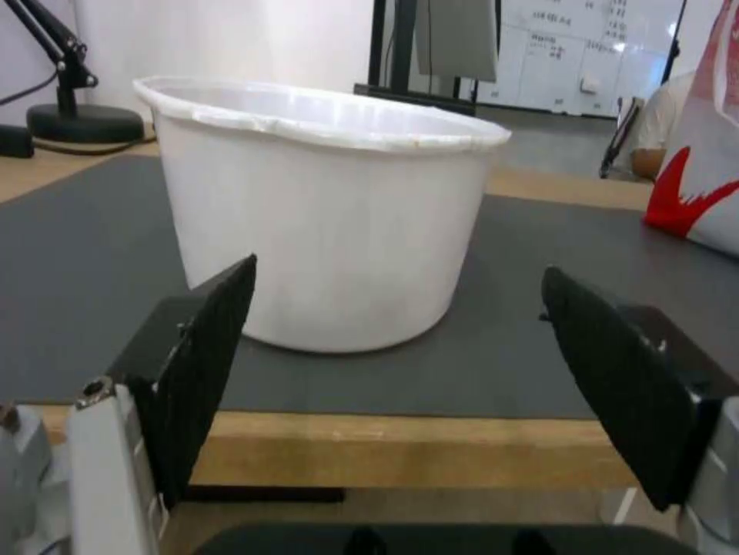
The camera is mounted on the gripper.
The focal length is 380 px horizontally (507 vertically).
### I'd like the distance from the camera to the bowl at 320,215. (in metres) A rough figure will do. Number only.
0.18

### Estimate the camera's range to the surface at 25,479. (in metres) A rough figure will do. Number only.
0.07

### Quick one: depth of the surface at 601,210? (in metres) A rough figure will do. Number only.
0.57

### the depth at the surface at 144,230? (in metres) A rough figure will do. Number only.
0.30

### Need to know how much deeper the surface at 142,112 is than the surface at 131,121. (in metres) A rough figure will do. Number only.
0.15

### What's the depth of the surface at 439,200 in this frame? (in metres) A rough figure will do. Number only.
0.19

